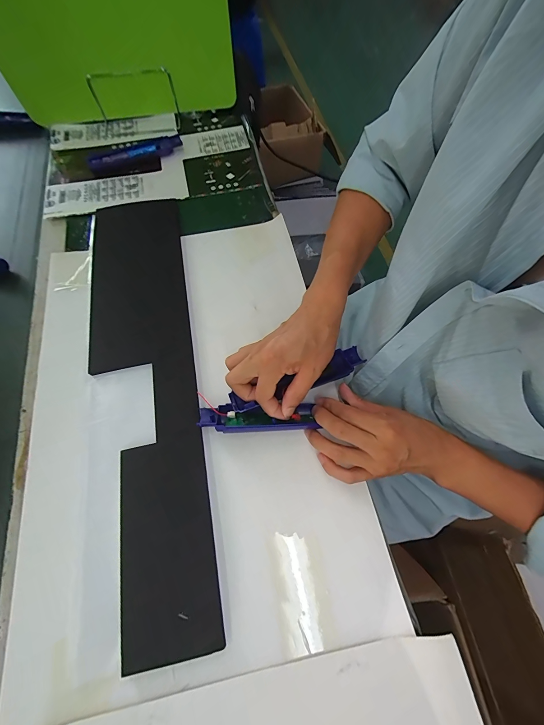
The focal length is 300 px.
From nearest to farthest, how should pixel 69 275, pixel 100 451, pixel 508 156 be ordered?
pixel 508 156
pixel 100 451
pixel 69 275

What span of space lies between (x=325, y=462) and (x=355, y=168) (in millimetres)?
351

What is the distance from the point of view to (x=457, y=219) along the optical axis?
0.229 m

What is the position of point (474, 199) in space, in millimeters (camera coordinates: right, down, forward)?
(147, -118, 216)

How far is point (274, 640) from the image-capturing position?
0.906 feet

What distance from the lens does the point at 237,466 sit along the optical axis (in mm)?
346

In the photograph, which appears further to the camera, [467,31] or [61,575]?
[61,575]

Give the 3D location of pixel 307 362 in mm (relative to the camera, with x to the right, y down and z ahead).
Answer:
(36, 0, 301)

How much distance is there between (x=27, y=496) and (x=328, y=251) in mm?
432

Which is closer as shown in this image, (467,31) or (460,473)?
(467,31)

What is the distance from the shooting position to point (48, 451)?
344mm

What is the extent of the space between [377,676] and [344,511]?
130 millimetres

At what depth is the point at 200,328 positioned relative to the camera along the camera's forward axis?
0.417 m

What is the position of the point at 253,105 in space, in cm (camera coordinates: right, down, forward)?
(-3.9, -54.7, 63.4)

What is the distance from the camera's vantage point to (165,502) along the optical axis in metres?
0.329

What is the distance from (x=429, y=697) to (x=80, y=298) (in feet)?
1.965

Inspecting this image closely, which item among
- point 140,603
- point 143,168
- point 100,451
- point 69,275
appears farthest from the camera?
point 143,168

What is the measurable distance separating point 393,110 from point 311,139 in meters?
1.148

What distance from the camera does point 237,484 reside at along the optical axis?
1.116ft

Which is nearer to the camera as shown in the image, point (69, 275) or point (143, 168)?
point (69, 275)

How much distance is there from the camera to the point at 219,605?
11.37 inches

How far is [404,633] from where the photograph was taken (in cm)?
26.9

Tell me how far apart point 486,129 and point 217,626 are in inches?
18.09
